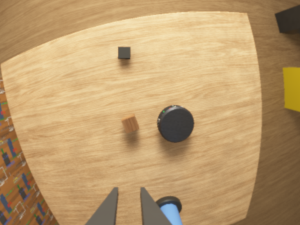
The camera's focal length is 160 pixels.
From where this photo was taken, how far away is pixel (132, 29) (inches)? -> The camera is 13.6in from pixel (132, 29).
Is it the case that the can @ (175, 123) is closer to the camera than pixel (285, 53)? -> Yes
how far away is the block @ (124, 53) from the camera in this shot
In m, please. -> 0.340m, roughly.
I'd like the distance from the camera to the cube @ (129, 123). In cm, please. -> Looks like 35.6cm.
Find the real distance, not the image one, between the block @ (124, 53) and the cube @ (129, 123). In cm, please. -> My estimate is 15.7cm.
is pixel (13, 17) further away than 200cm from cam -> No
